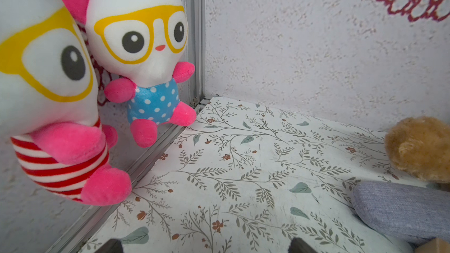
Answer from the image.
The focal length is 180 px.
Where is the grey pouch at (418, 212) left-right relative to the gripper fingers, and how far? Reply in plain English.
Close to 21.3 cm right.

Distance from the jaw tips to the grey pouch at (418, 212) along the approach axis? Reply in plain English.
Close to 7.1 cm.

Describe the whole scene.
Two plush toys with white faces, yellow glasses and pink limbs are on the left, above a surface covered in white cloth with a leafy print. On the right are a fluffy brown object and a soft grey item. A pale textured wall stands behind them.

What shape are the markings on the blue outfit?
Small round dots

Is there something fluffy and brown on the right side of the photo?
Yes, a fluffy brown object is at the right edge.

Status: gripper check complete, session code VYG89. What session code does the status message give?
The session code is VYG89.

